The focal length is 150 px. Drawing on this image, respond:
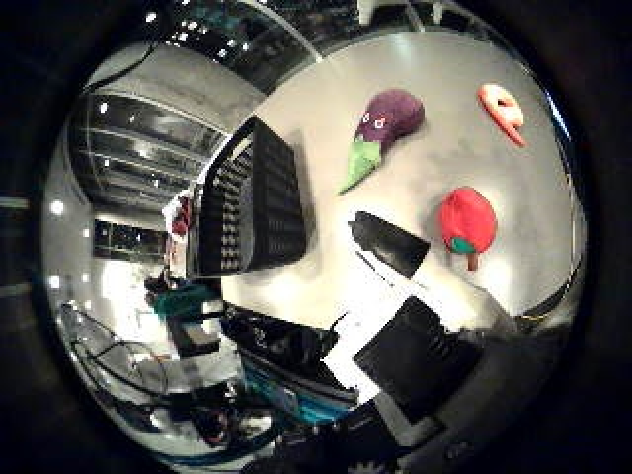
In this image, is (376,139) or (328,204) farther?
(328,204)

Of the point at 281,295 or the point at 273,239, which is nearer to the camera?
the point at 273,239

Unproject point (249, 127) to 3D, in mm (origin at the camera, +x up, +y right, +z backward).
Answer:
(275, -164, -315)

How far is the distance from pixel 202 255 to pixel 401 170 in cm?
51.4

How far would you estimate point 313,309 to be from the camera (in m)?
0.283

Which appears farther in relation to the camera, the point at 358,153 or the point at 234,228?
the point at 234,228

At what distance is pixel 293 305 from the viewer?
0.312 m

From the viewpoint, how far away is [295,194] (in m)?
0.324

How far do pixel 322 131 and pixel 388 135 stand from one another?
0.196m

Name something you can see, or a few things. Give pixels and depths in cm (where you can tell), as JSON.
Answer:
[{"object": "orange ring toy", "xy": [502, 111]}, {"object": "red toy", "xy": [467, 222]}, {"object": "purple eggplant toy", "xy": [386, 123], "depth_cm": 18.3}, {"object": "black container", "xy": [253, 202], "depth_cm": 21.0}]

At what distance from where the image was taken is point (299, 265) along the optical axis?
1.041ft

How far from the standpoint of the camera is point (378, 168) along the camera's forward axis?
0.245m

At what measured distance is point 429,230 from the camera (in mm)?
187

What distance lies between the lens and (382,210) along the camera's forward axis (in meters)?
0.234

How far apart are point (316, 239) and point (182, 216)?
159.2cm

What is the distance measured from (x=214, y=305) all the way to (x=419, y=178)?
7.570 ft

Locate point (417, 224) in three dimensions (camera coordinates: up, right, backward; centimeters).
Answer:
(1.4, 16.0, -19.9)

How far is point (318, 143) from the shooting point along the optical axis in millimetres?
335
